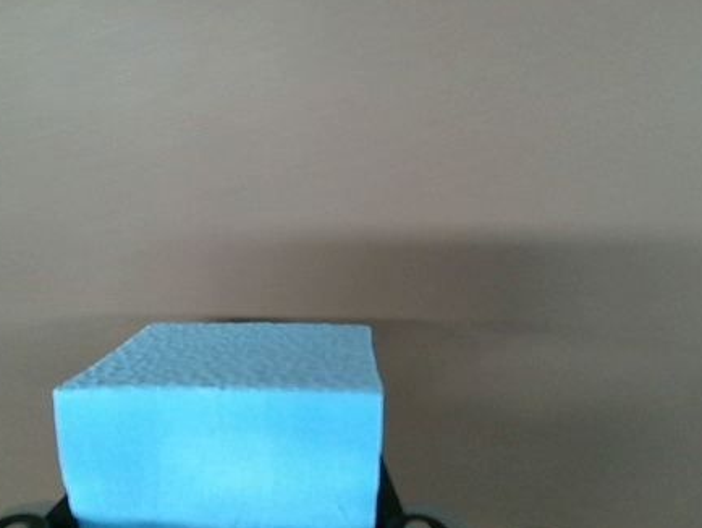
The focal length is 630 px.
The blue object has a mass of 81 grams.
> depth from camera for the surface at <291, 418>
Roughly is fine.
The depth is 11 centimeters.
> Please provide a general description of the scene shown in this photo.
A bright blue block with a rough-textured top occupies the lower left of the view, with black parts, probably of a gripper, visible on either side of it. The background is a plain, blurry greyish-brown surface with soft, darker shadows across it.
> depth of the surface at <685, 242>
Roughly is fine.
Roughly 20 centimeters.
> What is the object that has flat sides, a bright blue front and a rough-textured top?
A block, possibly made of foam.
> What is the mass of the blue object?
81 grams.
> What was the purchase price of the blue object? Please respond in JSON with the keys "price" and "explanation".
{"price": null, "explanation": "The price of the blue object cannot be determined from the photo."}
